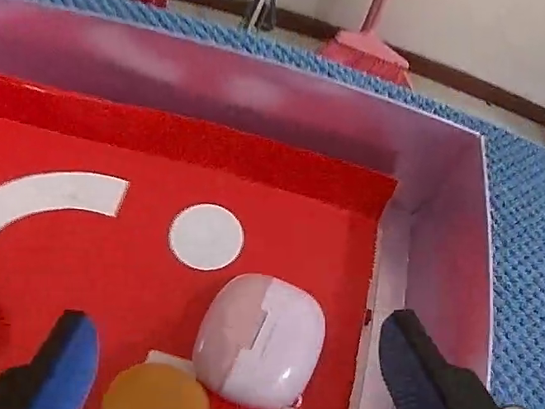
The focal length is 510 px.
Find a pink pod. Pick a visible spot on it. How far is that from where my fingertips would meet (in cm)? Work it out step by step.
Where the fingertips would meet: pixel (241, 327), depth ≈ 12.9 cm
Pink pod: pixel (258, 344), depth ≈ 17.8 cm
Ahead = object depth - fingertip depth = 17.8 - 12.9 = 4.9 cm
Right of the fingertips ≈ 0.7 cm
Down from the fingertips ≈ 2.0 cm
Distance = sqrt(ahead^2 + right^2 + down^2) = sqrt(4.9^2 + 0.7^2 + 2.0^2) = 5.3 cm
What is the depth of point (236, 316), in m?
0.18
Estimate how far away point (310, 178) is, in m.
0.23
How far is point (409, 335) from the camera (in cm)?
9.7
